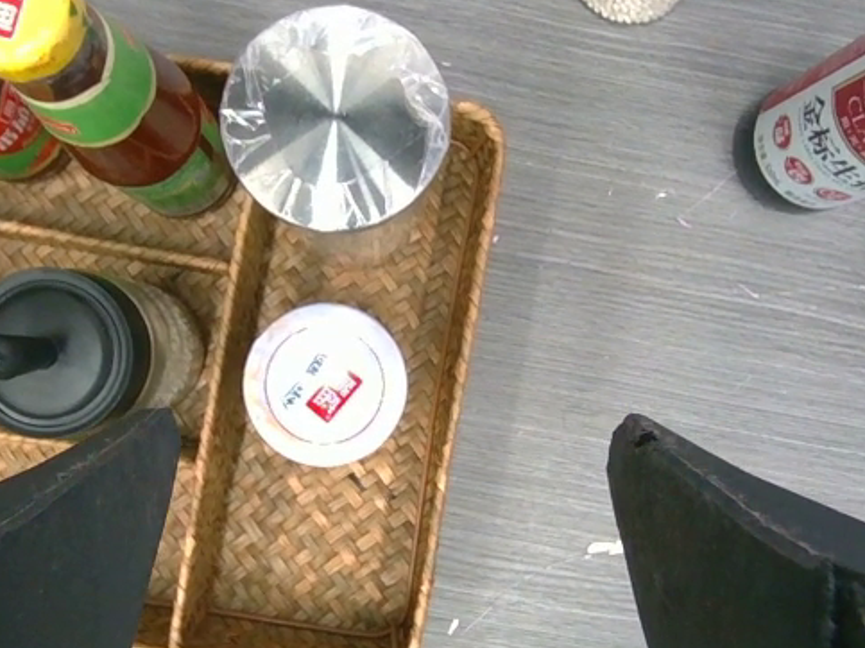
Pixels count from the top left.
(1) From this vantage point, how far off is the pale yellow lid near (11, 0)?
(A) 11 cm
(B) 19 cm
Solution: (B)
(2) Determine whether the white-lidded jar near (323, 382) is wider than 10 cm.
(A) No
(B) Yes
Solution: (A)
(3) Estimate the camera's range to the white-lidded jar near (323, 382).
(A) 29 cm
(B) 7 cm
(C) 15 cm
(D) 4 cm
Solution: (A)
